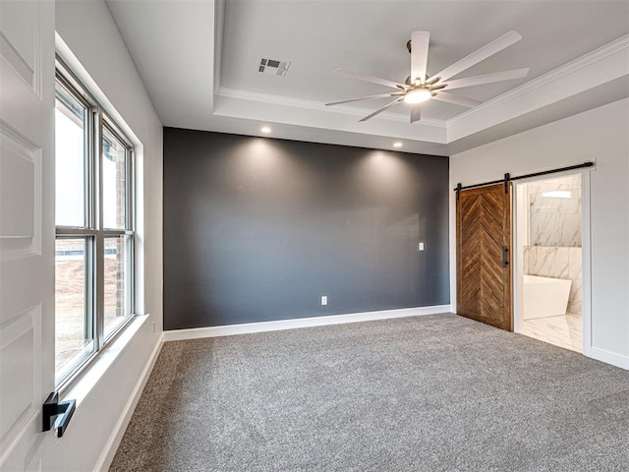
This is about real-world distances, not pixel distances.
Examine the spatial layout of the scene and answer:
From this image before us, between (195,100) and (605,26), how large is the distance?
139 inches

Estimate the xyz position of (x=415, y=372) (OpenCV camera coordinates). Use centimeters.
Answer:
(94, 127, 290)

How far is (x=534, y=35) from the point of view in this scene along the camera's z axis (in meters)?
2.55

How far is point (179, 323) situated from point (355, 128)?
3293mm

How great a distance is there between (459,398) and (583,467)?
2.59 ft

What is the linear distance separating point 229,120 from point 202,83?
0.85 meters

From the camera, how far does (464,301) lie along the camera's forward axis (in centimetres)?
491

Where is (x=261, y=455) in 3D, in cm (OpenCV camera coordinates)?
(-31, 129, 183)

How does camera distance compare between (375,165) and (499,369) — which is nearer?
(499,369)

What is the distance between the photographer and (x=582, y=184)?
3.39 m

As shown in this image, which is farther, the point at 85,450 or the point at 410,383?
the point at 410,383

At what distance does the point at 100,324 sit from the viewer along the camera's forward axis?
1865 mm

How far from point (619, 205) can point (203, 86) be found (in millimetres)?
4141

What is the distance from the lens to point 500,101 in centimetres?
367

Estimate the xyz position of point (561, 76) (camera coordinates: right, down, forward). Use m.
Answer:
(2.42, -1.56, 3.04)

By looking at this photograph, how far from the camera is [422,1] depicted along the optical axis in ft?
7.14

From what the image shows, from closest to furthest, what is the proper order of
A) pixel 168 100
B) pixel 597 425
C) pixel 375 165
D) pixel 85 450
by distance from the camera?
pixel 85 450
pixel 597 425
pixel 168 100
pixel 375 165

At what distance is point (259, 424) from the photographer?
2121 millimetres

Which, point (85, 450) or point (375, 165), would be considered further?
point (375, 165)

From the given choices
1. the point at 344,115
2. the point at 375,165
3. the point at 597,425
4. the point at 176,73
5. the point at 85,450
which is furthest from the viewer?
the point at 375,165

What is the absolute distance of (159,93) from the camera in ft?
9.68

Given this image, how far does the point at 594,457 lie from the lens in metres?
1.79

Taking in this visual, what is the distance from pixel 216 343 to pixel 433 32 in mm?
3780
